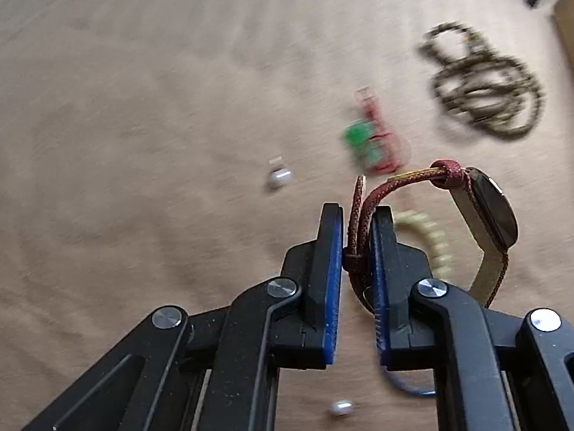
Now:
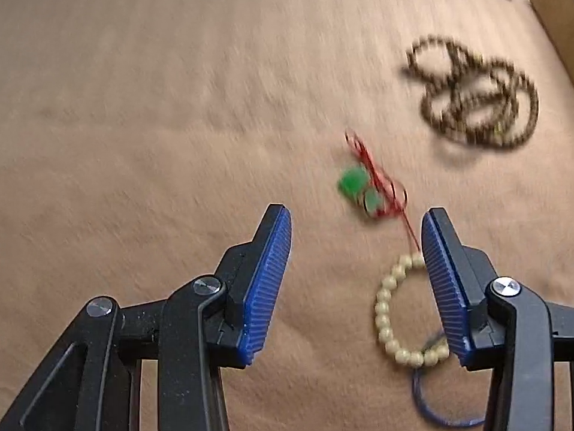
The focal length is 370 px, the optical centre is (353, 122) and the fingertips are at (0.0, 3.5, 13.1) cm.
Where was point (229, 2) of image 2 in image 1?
out of view
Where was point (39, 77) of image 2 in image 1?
out of view
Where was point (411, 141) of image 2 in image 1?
[418, 110]
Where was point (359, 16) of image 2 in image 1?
out of view
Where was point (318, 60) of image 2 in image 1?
[345, 24]
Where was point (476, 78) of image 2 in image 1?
[488, 69]
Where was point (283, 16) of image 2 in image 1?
out of view
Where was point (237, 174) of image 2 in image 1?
[253, 106]
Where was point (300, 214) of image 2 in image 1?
[303, 154]
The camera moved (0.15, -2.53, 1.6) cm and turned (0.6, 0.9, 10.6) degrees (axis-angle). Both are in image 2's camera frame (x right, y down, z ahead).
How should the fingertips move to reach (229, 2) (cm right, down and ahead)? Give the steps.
In image 1: out of view, so can't triangulate
Depth ~ 26.8 cm
Right of the camera ~ -9.8 cm
Down from the camera ~ -9.4 cm
From the fingertips = (right, down, depth) - fingertips = (-9.8, -9.4, 26.8) - (0.0, 3.5, 13.1) = (-9.8, -12.9, 13.7) cm
Between the fingers? no
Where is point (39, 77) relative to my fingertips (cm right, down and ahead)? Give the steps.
In image 1: out of view, so can't triangulate
Depth ~ 20.1 cm
Right of the camera ~ -23.6 cm
Down from the camera ~ -3.4 cm
From the fingertips = (right, down, depth) - fingertips = (-23.6, -3.4, 20.1) - (0.0, 3.5, 13.1) = (-23.6, -6.9, 7.0) cm
Between the fingers? no
